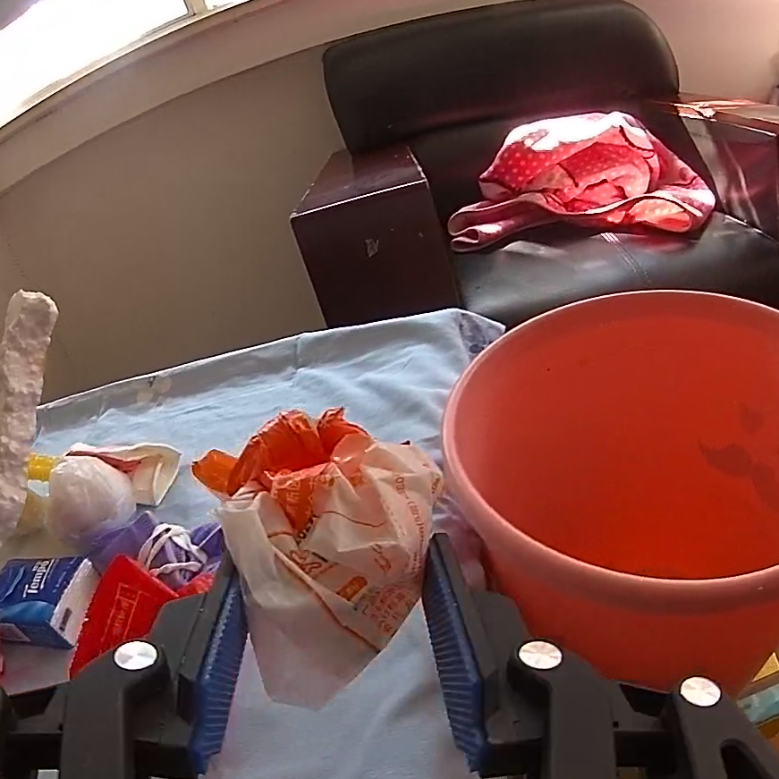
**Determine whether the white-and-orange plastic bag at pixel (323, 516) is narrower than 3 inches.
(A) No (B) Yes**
(B) Yes

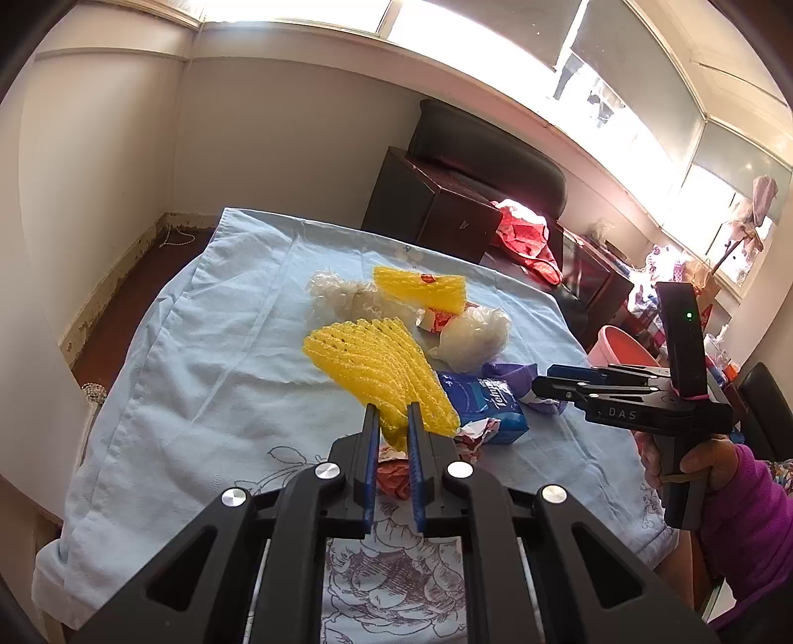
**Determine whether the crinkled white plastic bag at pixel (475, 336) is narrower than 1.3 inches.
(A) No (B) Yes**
(A) No

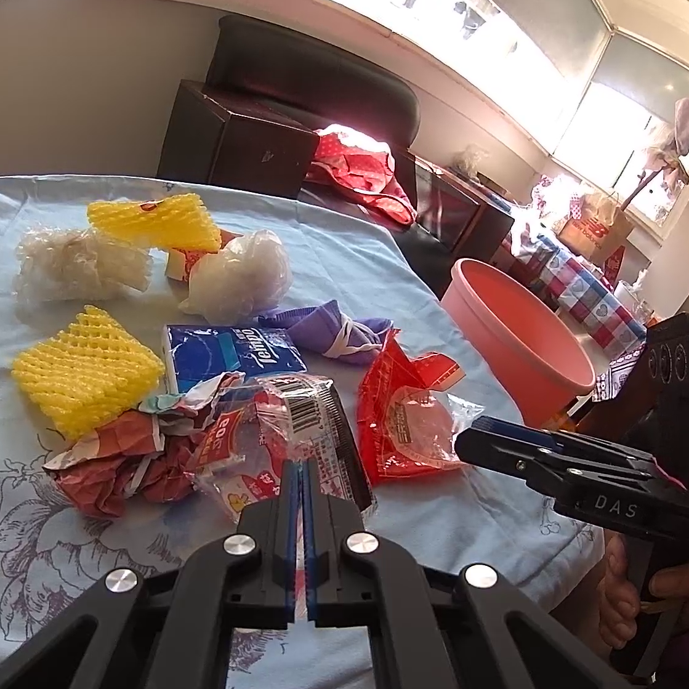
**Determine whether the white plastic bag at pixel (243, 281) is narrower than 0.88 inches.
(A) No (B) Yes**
(A) No

